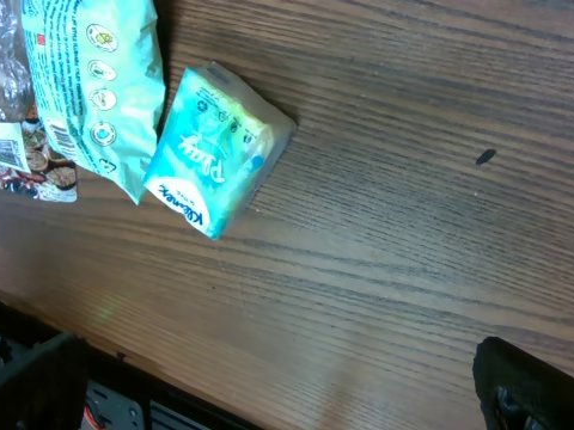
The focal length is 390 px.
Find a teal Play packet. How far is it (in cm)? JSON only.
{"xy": [227, 133], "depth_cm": 17.2}
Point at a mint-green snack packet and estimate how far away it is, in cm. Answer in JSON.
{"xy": [90, 36], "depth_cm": 16.4}
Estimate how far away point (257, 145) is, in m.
0.168
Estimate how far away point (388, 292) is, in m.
0.211
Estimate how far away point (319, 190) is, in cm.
19.9
